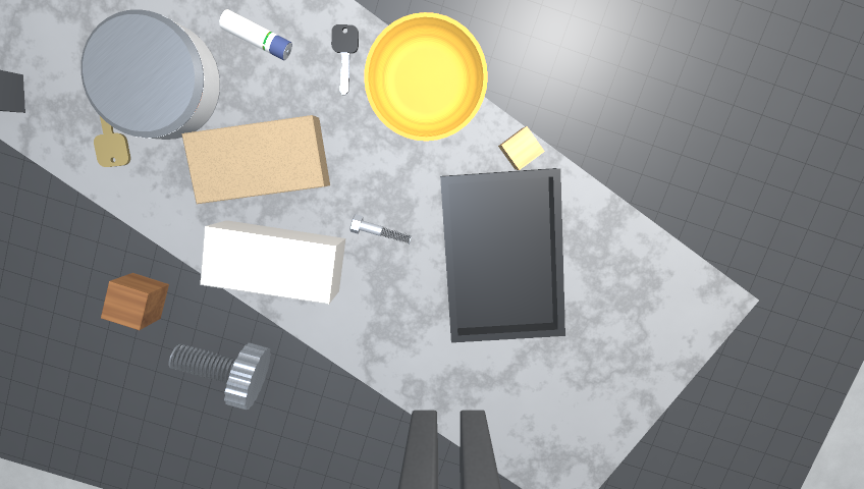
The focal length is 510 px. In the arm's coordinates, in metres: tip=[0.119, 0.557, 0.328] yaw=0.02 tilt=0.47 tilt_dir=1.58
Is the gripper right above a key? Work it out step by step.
Key: at (345, 48)
Where the gripper would land: (443, 243)
Error right in the image ≈ -0.070 m
Error up in the image ≈ 0.145 m
Image right, in the arm's axes = (cos(yaw), sin(yaw)) = (cos(0.02), sin(0.02)) = (1.000, 0.020)
Image up, in the arm's axes = (-sin(yaw), cos(yaw)) = (-0.020, 1.000)
Move = error right × image right + error up × image up = -0.070 × (1.000, 0.020) + 0.145 × (-0.020, 1.000) = (-0.073, 0.144) m
New position = tip + move = (0.119, 0.557) + (-0.073, 0.144) = (0.046, 0.701) m
Length of the move = √((-0.073)² + 0.144²) = 0.161 m
Lined up (within 0.02 m)? 0.161 ≥ 0.02, so no
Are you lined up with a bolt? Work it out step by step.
Bolt: at (376, 229)
Where the gripper would land: (443, 243)
Error right in the image ≈ -0.051 m
Error up in the image ≈ 0.013 m
Image right, in the arm's axes = (cos(yaw), sin(yaw)) = (cos(0.02), sin(0.02)) = (1.000, 0.020)
Image up, in the arm's axes = (-sin(yaw), cos(yaw)) = (-0.020, 1.000)
Move = error right × image right + error up × image up = -0.051 × (1.000, 0.020) + 0.013 × (-0.020, 1.000) = (-0.051, 0.012) m
New position = tip + move = (0.119, 0.557) + (-0.051, 0.012) = (0.068, 0.569) m
Length of the move = √((-0.051)² + 0.012²) = 0.052 m
Lined up (within 0.02 m)? 0.052 ≥ 0.02, so no
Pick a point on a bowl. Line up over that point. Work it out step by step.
Bowl: at (425, 76)
Where the gripper would land: (443, 243)
Error right in the image ≈ -0.012 m
Error up in the image ≈ 0.125 m
Image right, in the arm's axes = (cos(yaw), sin(yaw)) = (cos(0.02), sin(0.02)) = (1.000, 0.020)
Image up, in the arm's axes = (-sin(yaw), cos(yaw)) = (-0.020, 1.000)
Move = error right × image right + error up × image up = -0.012 × (1.000, 0.020) + 0.125 × (-0.020, 1.000) = (-0.015, 0.125) m
New position = tip + move = (0.119, 0.557) + (-0.015, 0.125) = (0.104, 0.682) m
Length of the move = √((-0.015)² + 0.125²) = 0.126 m
Lined up to begin with (within 0.02 m)? 0.126 ≥ 0.02, so no
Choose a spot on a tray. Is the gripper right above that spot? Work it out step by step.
Tray: at (504, 255)
Where the gripper would land: (443, 243)
Error right in the image ≈ 0.048 m
Error up in the image ≈ -0.009 m
Image right, in the arm's axes = (cos(yaw), sin(yaw)) = (cos(0.02), sin(0.02)) = (1.000, 0.020)
Image up, in the arm's axes = (-sin(yaw), cos(yaw)) = (-0.020, 1.000)
Move = error right × image right + error up × image up = 0.048 × (1.000, 0.020) + (-0.009) × (-0.020, 1.000) = (0.048, -0.008) m
New position = tip + move = (0.119, 0.557) + (0.048, -0.008) = (0.167, 0.549) m
Length of the move = √(0.048² + (-0.008)²) = 0.049 m
Lined up (within 0.02 m)? 0.049 ≥ 0.02, so no
